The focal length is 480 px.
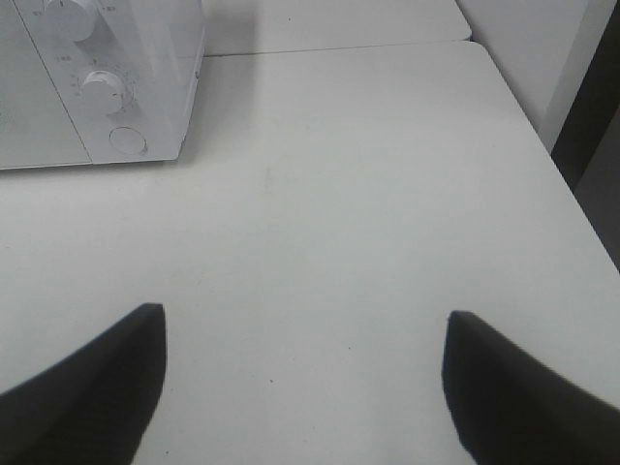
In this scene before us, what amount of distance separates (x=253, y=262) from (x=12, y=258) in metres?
0.231

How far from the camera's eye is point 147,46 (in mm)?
439

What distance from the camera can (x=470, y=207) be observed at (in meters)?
0.480

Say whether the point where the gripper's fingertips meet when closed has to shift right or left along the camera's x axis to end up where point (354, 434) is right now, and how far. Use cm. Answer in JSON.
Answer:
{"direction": "right", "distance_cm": 3.1}

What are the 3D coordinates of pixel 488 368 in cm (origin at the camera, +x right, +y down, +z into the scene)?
(3.7, 3.2, 10.2)

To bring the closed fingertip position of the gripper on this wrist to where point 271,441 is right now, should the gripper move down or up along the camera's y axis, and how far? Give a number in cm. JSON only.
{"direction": "down", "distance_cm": 12.7}

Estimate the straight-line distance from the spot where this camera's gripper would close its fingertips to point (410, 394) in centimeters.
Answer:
26.8

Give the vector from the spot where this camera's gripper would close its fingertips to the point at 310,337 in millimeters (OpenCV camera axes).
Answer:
(0, 68, 272)

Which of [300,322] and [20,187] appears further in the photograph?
[20,187]

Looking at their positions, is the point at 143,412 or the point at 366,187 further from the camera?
the point at 366,187

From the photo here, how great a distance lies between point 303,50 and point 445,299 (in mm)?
437

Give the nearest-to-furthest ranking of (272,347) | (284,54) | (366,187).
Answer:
(272,347) < (366,187) < (284,54)

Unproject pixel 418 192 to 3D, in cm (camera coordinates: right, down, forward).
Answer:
(11.2, -2.3, 49.7)

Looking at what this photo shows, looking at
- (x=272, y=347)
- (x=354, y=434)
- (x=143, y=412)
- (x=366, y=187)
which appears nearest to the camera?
(x=143, y=412)

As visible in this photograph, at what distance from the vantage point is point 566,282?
41.7 centimetres

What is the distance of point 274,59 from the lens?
26.91 inches

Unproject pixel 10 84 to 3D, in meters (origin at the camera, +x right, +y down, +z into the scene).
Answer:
(-0.278, -0.120, 0.453)

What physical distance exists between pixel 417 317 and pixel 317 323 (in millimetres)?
82

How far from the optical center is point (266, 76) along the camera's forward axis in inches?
25.83

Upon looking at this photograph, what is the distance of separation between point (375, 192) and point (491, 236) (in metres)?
0.120

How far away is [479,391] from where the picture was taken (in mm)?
106

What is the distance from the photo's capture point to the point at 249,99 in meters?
0.622

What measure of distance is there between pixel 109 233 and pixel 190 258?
9.1 cm

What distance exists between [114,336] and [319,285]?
0.338 metres

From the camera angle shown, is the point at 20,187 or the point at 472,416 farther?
the point at 20,187

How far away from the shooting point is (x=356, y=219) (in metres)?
0.476

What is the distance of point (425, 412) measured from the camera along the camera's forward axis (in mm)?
349
